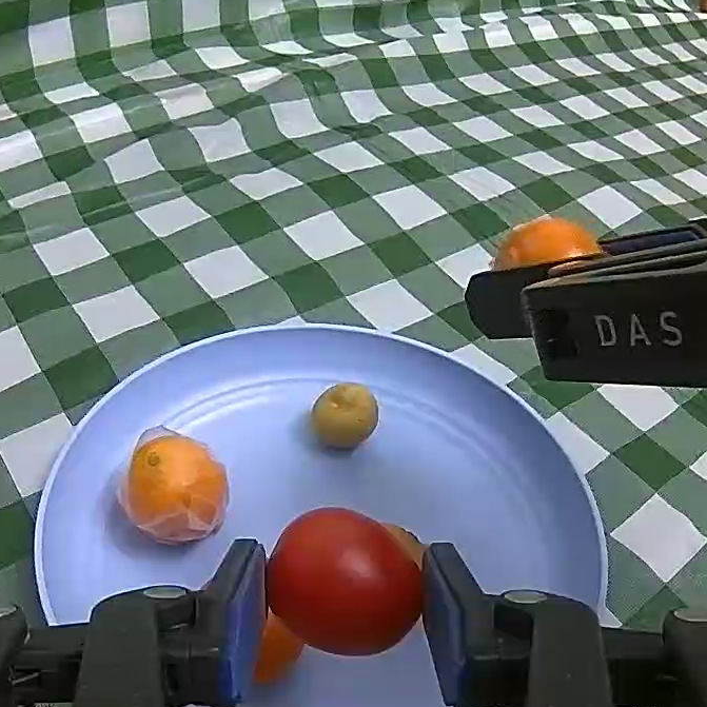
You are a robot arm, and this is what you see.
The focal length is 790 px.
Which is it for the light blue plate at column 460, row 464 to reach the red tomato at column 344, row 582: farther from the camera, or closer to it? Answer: closer
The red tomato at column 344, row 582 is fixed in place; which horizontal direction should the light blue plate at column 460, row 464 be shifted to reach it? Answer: left
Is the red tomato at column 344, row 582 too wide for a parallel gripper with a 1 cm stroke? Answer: Yes.
